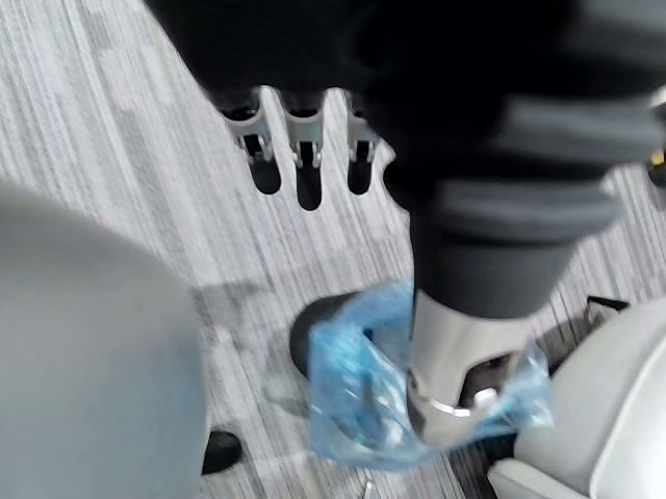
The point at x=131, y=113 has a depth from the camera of 0.503 m.
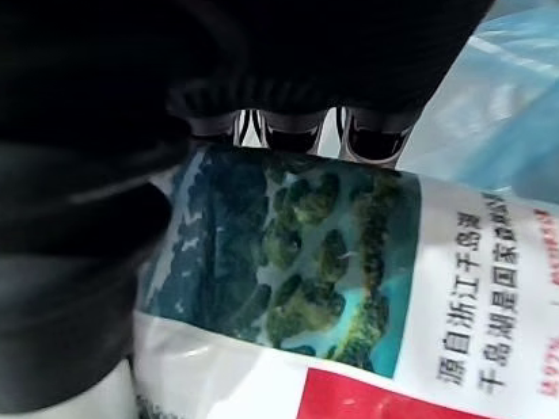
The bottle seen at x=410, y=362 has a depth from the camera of 0.077 m.
